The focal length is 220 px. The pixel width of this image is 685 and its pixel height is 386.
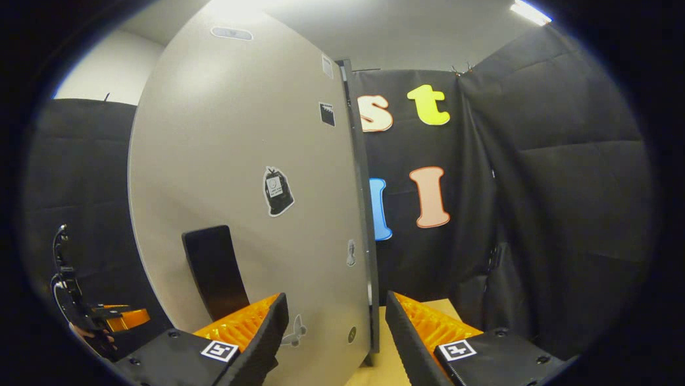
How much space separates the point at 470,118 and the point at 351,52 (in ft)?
2.878

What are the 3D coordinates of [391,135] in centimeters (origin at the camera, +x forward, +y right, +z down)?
(95.6, 23.2, -31.4)

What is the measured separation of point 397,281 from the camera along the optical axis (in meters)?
0.882

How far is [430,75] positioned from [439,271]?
123.0cm

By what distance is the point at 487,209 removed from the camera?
2.762ft

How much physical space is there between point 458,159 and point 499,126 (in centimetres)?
29.4

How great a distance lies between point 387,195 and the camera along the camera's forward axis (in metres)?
0.922

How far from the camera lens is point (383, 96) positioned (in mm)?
989

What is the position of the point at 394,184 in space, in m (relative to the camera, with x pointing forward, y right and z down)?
(0.927, 0.234, -0.047)

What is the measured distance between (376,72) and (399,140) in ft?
1.672

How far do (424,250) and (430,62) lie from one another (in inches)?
50.42

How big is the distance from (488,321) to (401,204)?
84.3 centimetres

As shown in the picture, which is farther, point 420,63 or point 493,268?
point 420,63

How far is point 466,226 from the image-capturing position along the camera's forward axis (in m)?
0.882

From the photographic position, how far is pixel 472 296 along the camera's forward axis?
2.616 ft

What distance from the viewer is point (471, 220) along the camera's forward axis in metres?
0.877

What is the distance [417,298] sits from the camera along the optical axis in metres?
0.874

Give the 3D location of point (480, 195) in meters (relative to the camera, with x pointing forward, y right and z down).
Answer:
(0.869, 0.668, 0.004)

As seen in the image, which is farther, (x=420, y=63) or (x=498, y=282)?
(x=420, y=63)

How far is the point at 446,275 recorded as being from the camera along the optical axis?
87.5 cm
